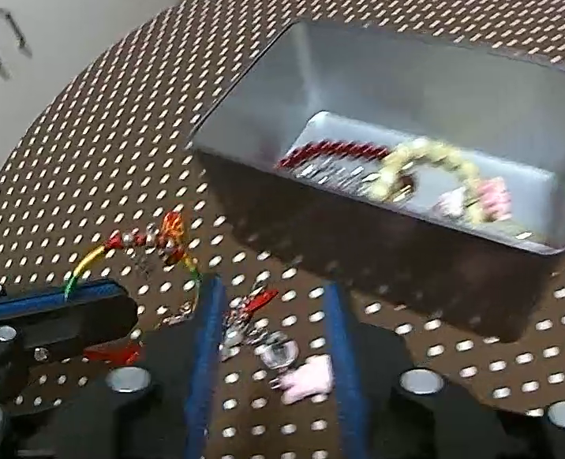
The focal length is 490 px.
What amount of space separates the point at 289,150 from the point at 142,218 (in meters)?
0.09

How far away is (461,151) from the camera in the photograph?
227 millimetres

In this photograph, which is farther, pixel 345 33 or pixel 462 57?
pixel 345 33

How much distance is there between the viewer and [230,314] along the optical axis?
0.702 ft

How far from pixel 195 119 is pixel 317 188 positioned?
0.16 m

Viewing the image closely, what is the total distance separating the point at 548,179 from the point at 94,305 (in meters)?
0.21

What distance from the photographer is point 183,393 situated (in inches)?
3.25

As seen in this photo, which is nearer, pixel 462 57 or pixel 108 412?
pixel 108 412

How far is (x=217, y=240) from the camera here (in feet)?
0.79

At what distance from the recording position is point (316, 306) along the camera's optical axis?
20.9 centimetres

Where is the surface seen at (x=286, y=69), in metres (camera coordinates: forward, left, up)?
(0.229, -0.002, 0.078)

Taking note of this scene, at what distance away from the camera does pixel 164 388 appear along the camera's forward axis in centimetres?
8.4

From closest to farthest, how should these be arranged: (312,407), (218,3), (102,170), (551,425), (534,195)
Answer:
(551,425) → (312,407) → (534,195) → (102,170) → (218,3)

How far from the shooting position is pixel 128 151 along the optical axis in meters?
0.29

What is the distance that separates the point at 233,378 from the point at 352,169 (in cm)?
11.9

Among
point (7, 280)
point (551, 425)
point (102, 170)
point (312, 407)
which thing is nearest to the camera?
point (551, 425)

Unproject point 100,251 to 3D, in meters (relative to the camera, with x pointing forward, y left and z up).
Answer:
(0.251, 0.098, -0.013)

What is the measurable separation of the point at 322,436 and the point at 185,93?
0.24 m

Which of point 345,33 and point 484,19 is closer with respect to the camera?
point 345,33

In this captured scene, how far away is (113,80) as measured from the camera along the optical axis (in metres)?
0.35

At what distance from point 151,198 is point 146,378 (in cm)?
19.5

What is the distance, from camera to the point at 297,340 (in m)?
0.20

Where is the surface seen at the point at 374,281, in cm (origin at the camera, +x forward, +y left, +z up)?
(19.3, -3.7, -2.1)
